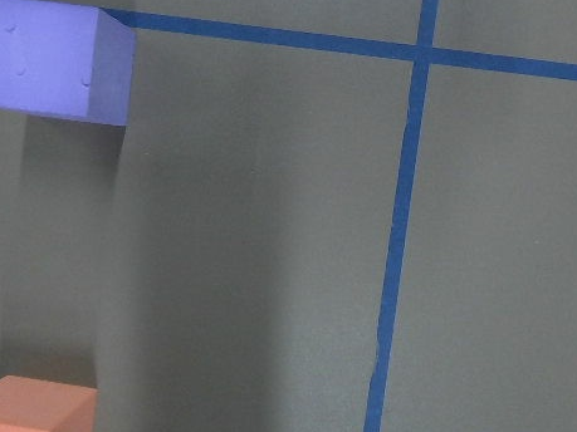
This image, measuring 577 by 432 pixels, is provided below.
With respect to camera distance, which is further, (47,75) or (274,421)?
(274,421)

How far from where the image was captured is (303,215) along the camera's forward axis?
1.213 ft

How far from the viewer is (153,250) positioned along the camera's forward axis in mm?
378

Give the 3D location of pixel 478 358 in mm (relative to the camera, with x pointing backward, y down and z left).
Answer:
(-368, 90, -120)

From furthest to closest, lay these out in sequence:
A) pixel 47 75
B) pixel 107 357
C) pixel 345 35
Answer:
pixel 107 357 → pixel 345 35 → pixel 47 75

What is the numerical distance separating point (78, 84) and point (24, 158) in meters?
0.09

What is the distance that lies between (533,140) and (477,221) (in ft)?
0.20

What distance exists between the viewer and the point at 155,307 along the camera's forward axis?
38.1 centimetres

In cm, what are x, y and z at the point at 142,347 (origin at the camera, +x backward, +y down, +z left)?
(-38.3, 8.4, 9.4)

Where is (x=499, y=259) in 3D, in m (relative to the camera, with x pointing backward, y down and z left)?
(-0.363, 0.027, -0.133)

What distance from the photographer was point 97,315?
384 millimetres

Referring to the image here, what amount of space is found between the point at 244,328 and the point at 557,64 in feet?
0.85

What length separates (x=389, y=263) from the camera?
1.207 ft

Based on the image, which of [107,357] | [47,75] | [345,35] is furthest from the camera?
[107,357]

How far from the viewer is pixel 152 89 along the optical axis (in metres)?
0.37

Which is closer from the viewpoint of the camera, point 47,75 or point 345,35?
point 47,75

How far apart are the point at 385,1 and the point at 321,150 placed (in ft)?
0.33

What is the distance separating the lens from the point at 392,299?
37.0 centimetres

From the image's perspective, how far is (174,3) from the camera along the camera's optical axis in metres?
0.37

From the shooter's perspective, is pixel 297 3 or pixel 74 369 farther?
pixel 74 369

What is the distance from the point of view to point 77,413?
1.178ft

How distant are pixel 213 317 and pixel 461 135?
0.20 metres

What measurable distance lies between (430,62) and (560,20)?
0.277ft
